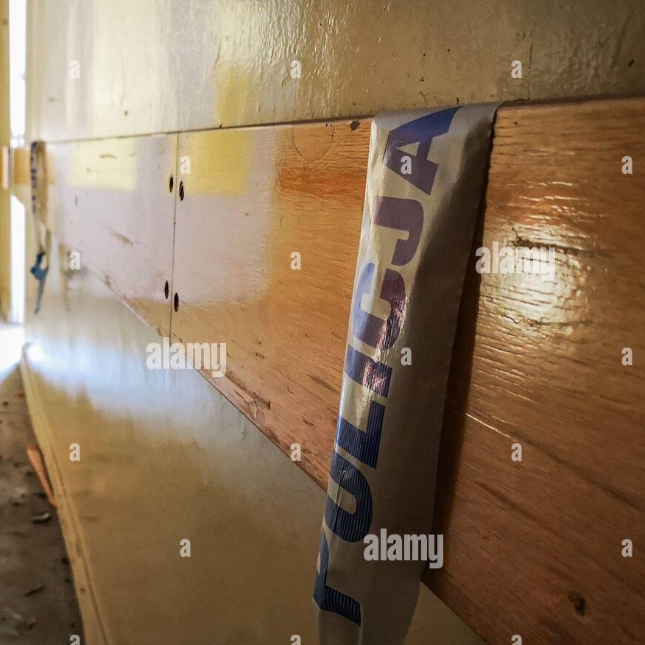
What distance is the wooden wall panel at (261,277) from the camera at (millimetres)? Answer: The depth is 812 mm.
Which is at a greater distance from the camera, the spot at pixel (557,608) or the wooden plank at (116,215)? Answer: The wooden plank at (116,215), I'd say.
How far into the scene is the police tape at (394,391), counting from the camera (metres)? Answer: Maybe 0.589 m.
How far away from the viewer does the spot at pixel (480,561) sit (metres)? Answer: Approximately 0.572 m.
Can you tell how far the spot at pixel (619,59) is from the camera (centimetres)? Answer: Roughly 53.9 cm from the viewpoint.
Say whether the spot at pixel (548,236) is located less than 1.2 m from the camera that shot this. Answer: yep
